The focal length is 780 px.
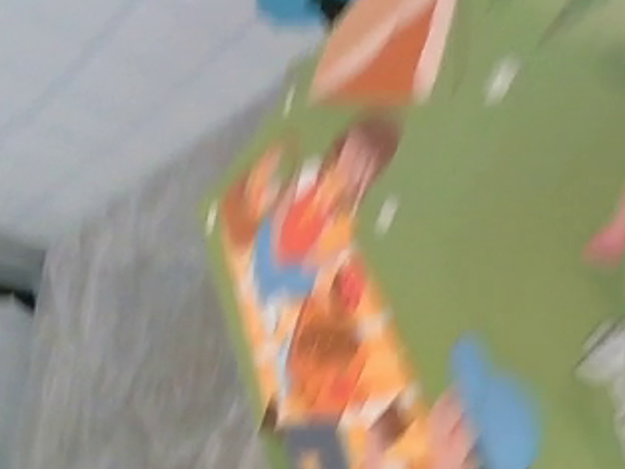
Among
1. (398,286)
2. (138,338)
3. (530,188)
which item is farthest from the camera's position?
(138,338)

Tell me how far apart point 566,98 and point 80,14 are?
18.35 inches

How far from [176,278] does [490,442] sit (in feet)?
1.55

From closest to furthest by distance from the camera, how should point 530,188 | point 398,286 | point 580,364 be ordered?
point 580,364 → point 530,188 → point 398,286

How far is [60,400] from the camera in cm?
75.2

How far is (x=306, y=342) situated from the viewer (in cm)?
24.4

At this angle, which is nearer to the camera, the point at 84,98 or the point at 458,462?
the point at 458,462

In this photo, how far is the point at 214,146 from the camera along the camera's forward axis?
64.8cm

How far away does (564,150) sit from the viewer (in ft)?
0.61

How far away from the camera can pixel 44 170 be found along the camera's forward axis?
0.79m

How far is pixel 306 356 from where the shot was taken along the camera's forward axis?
242 millimetres

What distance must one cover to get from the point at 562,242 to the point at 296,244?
102 millimetres

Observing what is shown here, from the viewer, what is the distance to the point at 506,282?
18.7 centimetres

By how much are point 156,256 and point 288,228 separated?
0.43 metres

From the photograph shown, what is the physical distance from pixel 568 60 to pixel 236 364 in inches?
14.43

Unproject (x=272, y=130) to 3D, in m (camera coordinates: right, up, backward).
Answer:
(-0.014, 0.038, -0.295)

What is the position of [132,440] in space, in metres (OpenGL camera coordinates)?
(-0.135, -0.157, -0.605)

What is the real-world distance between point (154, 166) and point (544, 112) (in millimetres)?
611

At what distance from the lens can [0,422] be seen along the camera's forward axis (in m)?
0.90

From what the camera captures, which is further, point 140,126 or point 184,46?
point 140,126

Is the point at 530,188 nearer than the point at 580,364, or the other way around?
the point at 580,364

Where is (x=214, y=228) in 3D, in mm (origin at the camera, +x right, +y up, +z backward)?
(-37, 2, -311)

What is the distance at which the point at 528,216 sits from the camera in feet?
0.62
